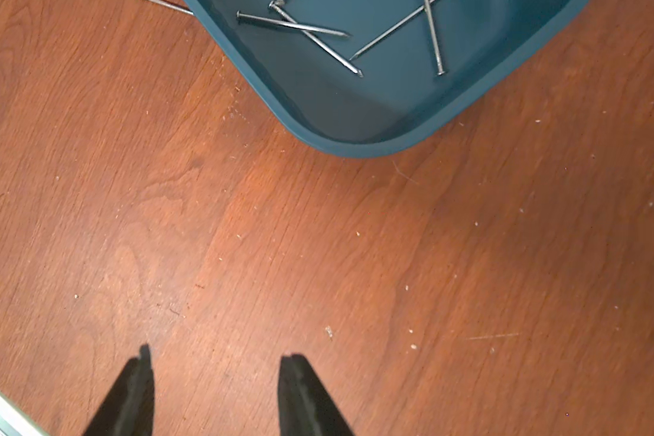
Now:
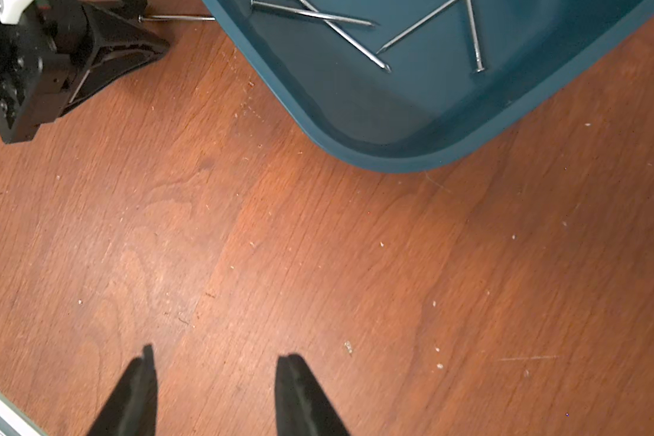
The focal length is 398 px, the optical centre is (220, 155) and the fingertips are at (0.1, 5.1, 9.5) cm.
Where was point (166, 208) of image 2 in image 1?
[158, 204]
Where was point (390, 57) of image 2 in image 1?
[362, 63]
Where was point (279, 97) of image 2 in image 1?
[263, 97]
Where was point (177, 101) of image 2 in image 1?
[170, 106]
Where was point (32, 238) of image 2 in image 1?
[31, 237]
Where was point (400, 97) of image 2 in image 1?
[371, 98]
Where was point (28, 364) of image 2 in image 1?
[24, 359]
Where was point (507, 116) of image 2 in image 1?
[460, 101]
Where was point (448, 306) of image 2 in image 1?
[419, 290]
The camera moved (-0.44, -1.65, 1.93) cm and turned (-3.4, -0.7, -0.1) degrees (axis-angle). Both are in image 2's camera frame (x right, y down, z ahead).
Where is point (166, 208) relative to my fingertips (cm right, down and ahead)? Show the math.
Match in image 1: (158, 204)
Lens distortion: small
With the camera's turn undone = (158, 204) rotated by (3.4, 0.7, 0.1) degrees = (163, 180)
Parallax in y = 180 - 208 = -28 px
Pixels from centre = 180 - 155 = 25 px
Depth = (focal length × move down - pixels from centre × move ahead) / parallax = (398 × (-1.65) - 25 × 1.93) / (-28) = (-656.7 - 48.25) / (-28) = -704.95 / (-28) = 25.2 cm
Right of the camera ≈ -3.4 cm
Down from the camera ≈ 3.1 cm
From the fingertips = (right, down, depth) - fingertips = (-3.4, 3.1, 25.2) - (0.1, 5.1, 9.5) = (-3.5, -2.0, 15.7) cm
Between the fingers? no
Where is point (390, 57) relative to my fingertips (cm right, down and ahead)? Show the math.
Match in image 1: (362, 63)
Lens distortion: small
With the camera's turn undone = (362, 63) rotated by (3.4, 0.7, 0.1) degrees = (370, 38)
Parallax in x = 370 - 390 = -20 px
Pixels from centre = 370 - 220 = 150 px
Depth = (focal length × move right - pixels from centre × move ahead) / parallax = (398 × (-0.44) - 150 × 1.93) / (-20) = (-175.12 - 289.5) / (-20) = -464.62 / (-20) = 23.2 cm
Right of the camera ≈ 9.9 cm
Down from the camera ≈ -5.4 cm
From the fingertips = (right, down, depth) - fingertips = (9.9, -5.4, 23.2) - (0.1, 5.1, 9.5) = (9.8, -10.5, 13.7) cm
Between the fingers? no
